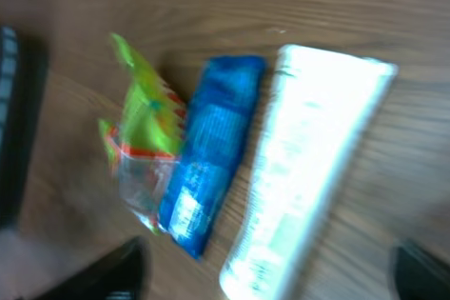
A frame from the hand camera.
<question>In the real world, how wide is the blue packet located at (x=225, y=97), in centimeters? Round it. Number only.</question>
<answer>5</answer>
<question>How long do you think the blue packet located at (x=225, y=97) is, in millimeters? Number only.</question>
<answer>172</answer>
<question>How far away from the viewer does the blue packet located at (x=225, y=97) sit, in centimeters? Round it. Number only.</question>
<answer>25</answer>
